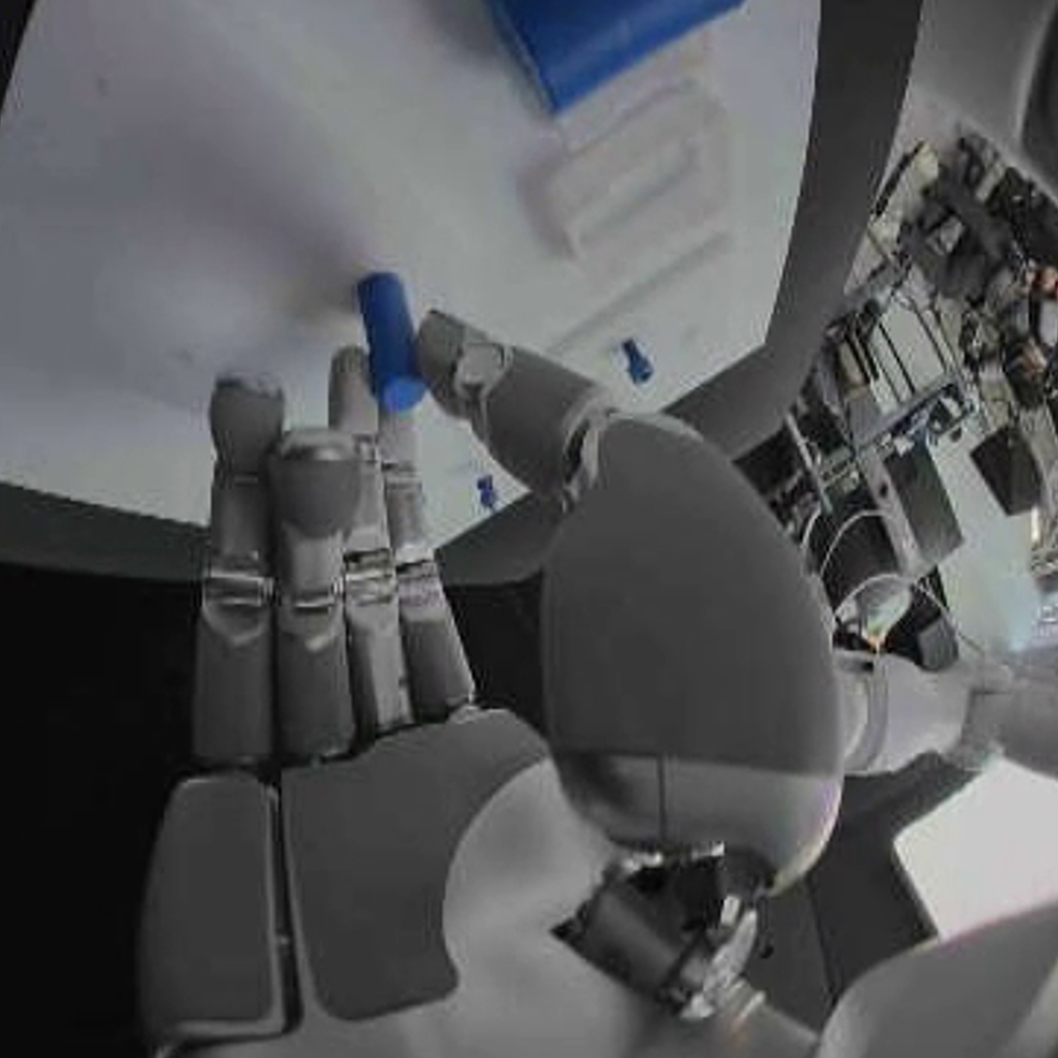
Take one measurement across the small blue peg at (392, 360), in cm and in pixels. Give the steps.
Real size ≈ 4.2 cm
Edges: (378, 272), (401, 408)
Size in pixels = √((401 − 378)² + (408 − 272)²) = 138 px
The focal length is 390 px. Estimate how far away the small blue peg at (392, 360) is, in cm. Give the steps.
Depth = focal length × real size ÷ size in pixels = 390 × 4.2 ÷ 138 = 11.9 cm
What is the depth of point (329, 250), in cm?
12.0
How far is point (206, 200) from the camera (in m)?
0.088
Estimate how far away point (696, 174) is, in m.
0.130
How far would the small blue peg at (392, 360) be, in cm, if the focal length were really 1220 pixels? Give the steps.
Depth = focal length × real size ÷ size in pixels = 1220 × 4.2 ÷ 138 = 37.1 cm
